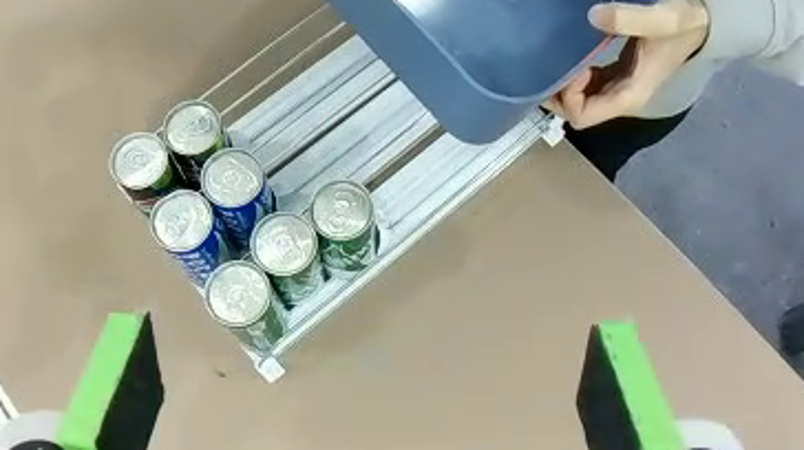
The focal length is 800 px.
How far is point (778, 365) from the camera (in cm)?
68.7
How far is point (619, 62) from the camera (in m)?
0.559
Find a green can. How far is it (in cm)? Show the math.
Pixel: (343, 210)
Opposite edges: (318, 234), (374, 222)
Size in the image = sqrt((374 - 318)^2 + (234 - 222)^2) = 57 px
Physical size: about 4.5 cm
Distance from the camera = focal length * physical size / size in the image = 800 * 4.5 / 57 = 63.2 cm
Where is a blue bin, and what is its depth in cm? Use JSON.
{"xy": [480, 38], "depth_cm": 61.6}
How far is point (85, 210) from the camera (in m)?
0.776
